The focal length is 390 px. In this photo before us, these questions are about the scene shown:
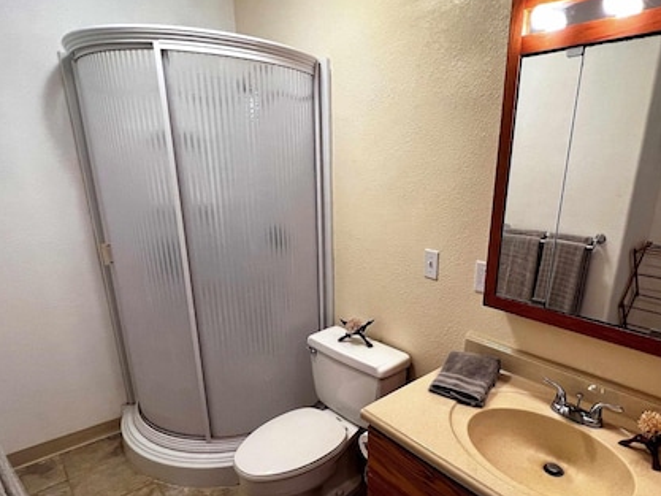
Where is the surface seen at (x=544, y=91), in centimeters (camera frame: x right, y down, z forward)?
(61, -43, 108)

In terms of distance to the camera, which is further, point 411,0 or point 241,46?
point 241,46

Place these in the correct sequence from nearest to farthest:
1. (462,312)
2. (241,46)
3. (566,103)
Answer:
(566,103), (462,312), (241,46)

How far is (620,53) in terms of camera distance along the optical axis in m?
0.95

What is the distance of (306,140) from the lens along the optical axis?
74.2 inches

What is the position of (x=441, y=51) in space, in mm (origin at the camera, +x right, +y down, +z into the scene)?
(382, -636, 1343)

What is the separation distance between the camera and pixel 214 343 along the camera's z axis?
1.86 meters

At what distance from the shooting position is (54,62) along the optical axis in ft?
6.65

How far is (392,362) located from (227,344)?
0.80 metres

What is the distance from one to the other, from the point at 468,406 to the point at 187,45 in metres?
1.61

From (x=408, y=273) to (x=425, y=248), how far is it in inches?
5.6

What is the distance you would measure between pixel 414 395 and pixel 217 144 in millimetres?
1252

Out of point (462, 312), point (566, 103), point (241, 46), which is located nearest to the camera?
point (566, 103)

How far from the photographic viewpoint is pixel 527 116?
1122 mm

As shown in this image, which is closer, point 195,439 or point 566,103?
point 566,103

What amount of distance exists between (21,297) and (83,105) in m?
0.94

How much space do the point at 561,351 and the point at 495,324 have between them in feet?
0.76

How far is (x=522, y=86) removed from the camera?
113 cm

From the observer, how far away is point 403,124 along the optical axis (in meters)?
1.50

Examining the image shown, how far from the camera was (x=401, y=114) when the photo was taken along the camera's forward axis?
59.2 inches

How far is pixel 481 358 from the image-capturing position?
1.21 meters

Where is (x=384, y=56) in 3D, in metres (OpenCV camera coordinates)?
(0.22, -0.70, 1.54)

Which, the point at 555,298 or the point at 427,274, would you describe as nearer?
the point at 555,298
